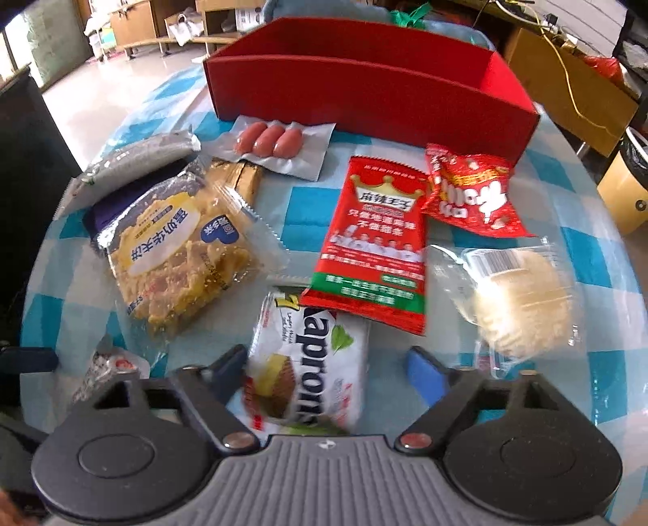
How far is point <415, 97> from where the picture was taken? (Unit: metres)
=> 0.193
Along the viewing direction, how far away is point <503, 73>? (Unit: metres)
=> 0.225
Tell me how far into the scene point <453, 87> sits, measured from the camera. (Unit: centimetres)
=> 17.5
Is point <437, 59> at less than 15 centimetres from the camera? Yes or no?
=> No.
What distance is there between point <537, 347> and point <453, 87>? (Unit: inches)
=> 7.2
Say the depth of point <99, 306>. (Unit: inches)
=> 6.6
